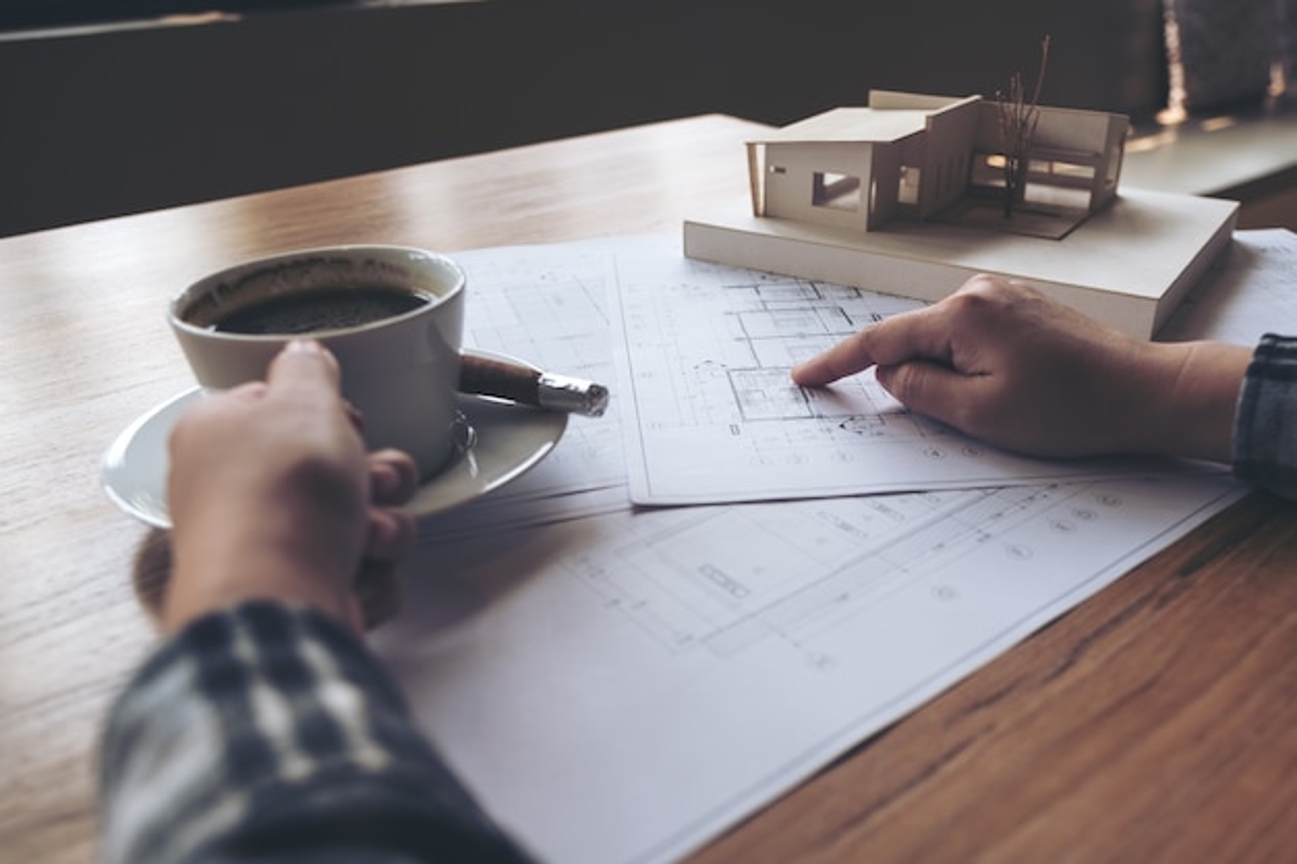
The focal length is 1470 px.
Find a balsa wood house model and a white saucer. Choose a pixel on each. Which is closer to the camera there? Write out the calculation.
Balsa wood house model: at (954, 208), depth: about 70.9 cm
White saucer: at (440, 494), depth: about 46.9 cm
Compare the depths: 46.9 < 70.9
Closer: white saucer
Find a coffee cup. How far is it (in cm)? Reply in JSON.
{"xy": [349, 320], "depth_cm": 49.2}
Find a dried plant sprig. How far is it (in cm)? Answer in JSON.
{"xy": [1020, 129], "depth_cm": 69.8}
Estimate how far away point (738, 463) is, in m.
0.510
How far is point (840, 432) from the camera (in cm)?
53.1
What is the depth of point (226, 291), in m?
0.498
